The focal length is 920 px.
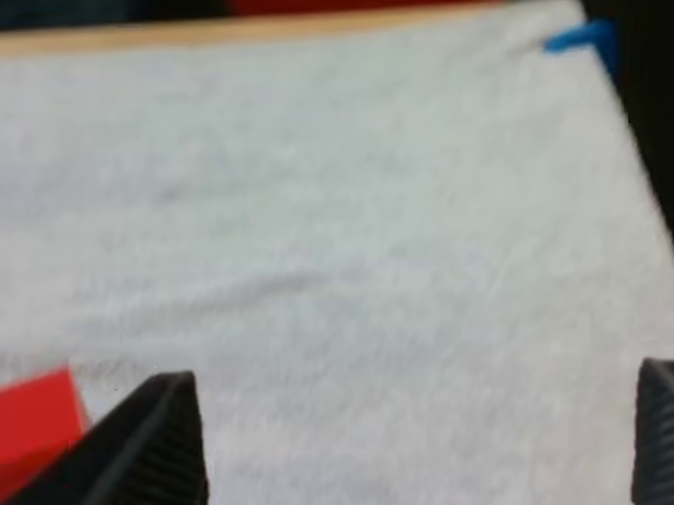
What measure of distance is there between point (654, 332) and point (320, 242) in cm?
18.9

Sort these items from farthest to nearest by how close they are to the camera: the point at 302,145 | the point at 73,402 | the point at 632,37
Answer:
the point at 632,37
the point at 302,145
the point at 73,402

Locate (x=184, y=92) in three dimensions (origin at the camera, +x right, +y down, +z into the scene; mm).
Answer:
(-108, -114, 662)

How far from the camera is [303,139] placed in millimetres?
610

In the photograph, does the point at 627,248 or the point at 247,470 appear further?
the point at 627,248

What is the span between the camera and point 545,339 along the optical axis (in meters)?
0.464

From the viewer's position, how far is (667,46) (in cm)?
104.8

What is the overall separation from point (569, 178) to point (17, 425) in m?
0.344

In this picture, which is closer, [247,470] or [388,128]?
[247,470]

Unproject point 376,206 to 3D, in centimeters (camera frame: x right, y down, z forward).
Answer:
(2.4, -2.8, 55.3)

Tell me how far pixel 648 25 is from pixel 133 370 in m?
0.786

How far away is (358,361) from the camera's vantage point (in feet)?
1.523

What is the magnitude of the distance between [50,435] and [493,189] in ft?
0.991

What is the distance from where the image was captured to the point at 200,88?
66.2 centimetres

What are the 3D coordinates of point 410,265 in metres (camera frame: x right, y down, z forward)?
(0.041, 0.007, 0.513)

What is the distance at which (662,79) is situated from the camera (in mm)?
1076

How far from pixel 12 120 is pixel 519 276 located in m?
0.372

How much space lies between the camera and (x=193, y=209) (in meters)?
0.566

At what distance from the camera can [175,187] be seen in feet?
1.911

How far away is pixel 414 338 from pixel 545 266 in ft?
0.288

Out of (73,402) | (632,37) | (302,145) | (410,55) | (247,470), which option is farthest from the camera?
(632,37)

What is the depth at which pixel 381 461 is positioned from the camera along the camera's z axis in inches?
16.52
